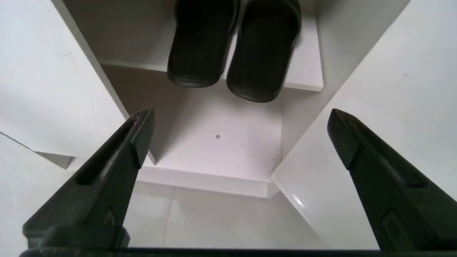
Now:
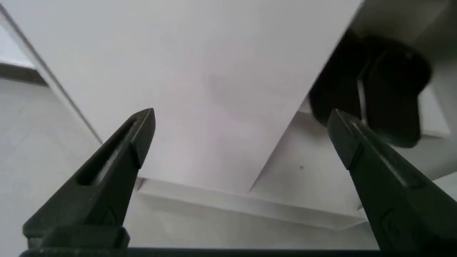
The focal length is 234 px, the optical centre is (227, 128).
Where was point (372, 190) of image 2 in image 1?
on the gripper
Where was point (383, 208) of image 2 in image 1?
on the gripper
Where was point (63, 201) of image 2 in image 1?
on the gripper
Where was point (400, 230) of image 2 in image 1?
on the gripper
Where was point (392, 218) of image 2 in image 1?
on the gripper
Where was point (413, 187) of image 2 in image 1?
on the gripper
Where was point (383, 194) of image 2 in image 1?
on the gripper
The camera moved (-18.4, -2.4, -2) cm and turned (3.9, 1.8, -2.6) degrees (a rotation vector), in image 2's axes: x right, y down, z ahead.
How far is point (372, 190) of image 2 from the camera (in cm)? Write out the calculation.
Match in image 1: it moves with the camera, so can't triangulate
Estimated depth: about 9.0 cm
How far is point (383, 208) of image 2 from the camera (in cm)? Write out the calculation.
Match in image 1: it moves with the camera, so can't triangulate
Estimated depth: about 8.3 cm
